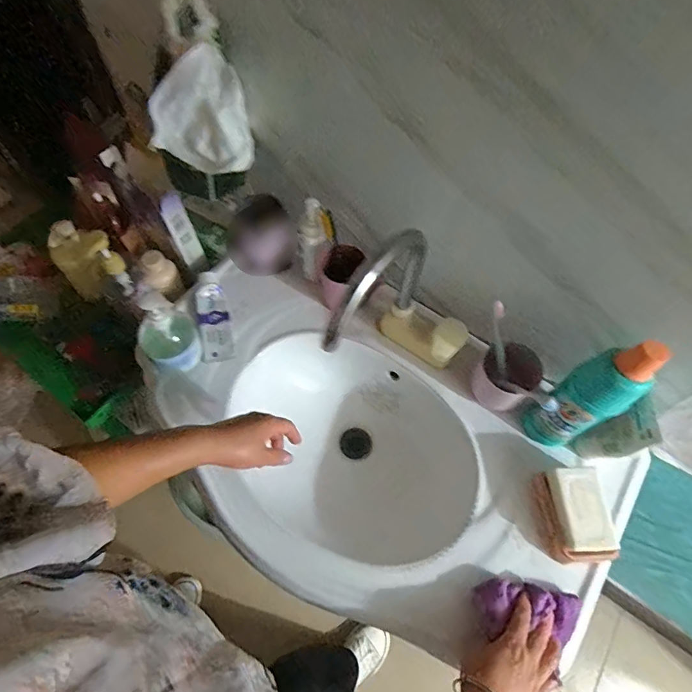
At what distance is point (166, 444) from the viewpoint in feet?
1.520

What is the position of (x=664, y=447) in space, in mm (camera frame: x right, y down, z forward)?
(479, 153, 676)

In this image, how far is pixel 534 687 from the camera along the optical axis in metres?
0.502

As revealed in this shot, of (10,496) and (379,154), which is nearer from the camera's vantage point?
(10,496)

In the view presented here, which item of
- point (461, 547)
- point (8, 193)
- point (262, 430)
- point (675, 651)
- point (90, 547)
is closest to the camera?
point (90, 547)

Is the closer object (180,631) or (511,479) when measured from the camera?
(180,631)

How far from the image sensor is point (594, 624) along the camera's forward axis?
1193mm

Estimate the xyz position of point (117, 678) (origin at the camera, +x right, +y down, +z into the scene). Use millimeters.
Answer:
(-126, 182, 236)

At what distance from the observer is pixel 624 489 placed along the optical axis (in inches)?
25.72

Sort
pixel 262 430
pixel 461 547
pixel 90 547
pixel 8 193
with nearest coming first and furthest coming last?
pixel 90 547
pixel 262 430
pixel 461 547
pixel 8 193

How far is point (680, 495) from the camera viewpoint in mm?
733

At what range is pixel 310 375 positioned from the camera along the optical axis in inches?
31.83

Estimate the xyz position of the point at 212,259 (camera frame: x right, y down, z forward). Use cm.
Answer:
(-26.9, -17.4, 85.9)

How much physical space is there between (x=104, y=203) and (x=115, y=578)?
2.052ft

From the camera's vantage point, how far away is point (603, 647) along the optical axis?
3.837ft

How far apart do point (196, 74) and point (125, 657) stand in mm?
576

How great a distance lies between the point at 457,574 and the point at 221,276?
61.2 cm

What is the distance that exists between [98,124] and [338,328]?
58.69 inches

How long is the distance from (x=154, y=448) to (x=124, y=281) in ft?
1.196

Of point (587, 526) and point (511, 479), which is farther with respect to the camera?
point (511, 479)

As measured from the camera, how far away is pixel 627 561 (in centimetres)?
96.6

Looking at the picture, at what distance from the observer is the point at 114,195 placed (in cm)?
73.1

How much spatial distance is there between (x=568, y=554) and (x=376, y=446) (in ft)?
1.167
